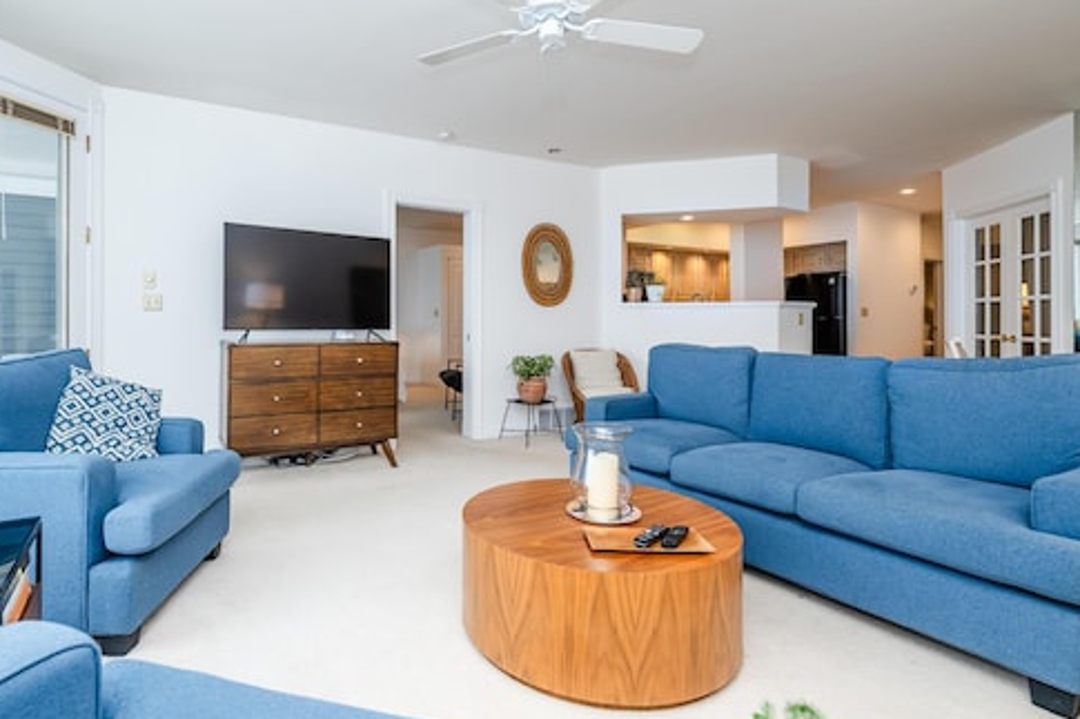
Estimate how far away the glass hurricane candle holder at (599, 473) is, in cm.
208.2
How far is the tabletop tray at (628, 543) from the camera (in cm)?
186.5
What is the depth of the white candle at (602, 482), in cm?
207.0
